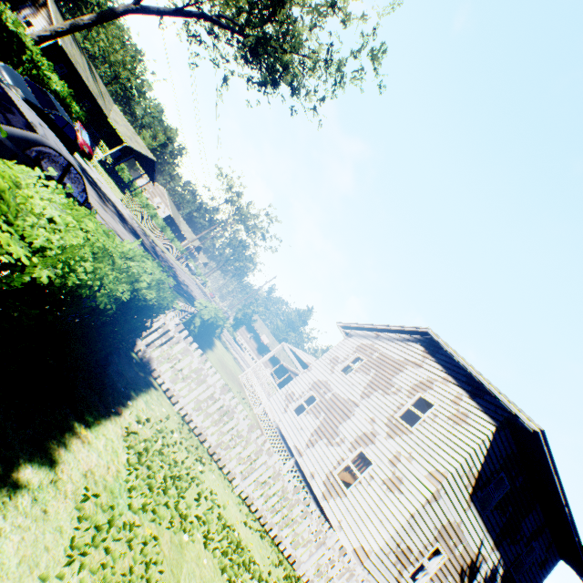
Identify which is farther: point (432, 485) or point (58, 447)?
point (432, 485)

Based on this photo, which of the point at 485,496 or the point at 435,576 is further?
the point at 485,496

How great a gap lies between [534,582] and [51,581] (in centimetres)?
1996

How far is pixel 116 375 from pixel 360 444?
1048cm

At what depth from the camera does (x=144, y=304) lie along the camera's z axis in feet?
14.0

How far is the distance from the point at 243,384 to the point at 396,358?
37.6 feet

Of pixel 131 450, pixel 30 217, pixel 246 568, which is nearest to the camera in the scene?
pixel 30 217

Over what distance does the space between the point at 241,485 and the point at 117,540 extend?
14.6 feet

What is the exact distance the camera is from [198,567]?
13.5 feet

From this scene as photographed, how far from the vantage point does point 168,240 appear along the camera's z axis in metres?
45.4

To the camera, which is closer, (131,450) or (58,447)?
(58,447)

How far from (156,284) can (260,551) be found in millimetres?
6108

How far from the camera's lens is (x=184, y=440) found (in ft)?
21.1

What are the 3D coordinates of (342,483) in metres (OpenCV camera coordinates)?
(2.13, 7.94, 12.07)

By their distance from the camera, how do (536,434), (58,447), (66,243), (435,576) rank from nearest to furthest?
(66,243) < (58,447) < (536,434) < (435,576)

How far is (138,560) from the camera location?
10.6 ft

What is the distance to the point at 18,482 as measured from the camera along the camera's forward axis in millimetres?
2689

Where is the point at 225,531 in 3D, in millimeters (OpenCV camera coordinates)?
(-1232, 4477, 5438)

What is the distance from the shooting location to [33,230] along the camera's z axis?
207cm

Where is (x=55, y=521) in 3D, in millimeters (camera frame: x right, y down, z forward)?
(-2232, 2171, 2752)

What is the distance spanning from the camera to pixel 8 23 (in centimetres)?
1355

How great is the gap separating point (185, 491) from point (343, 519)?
26.0ft

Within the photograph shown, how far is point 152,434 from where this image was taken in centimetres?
532
